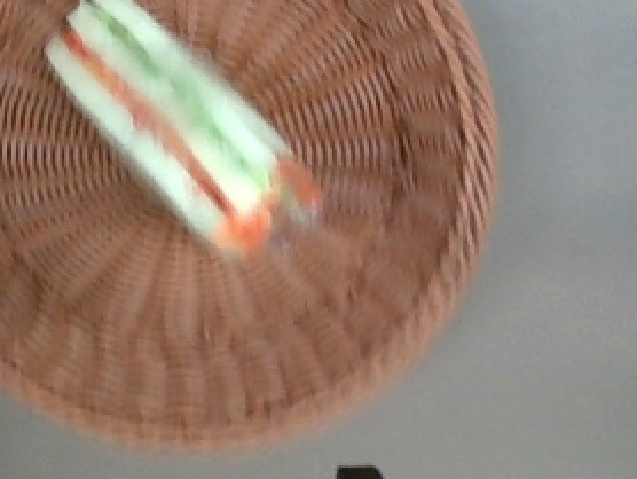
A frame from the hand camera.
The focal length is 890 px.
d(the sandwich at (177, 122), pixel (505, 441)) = 29.1 cm
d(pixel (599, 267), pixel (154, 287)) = 24.4 cm
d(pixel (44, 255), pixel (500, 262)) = 24.9 cm
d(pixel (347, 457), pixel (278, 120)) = 20.8 cm
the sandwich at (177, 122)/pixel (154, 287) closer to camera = the sandwich at (177, 122)
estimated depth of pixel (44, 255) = 46.5 cm
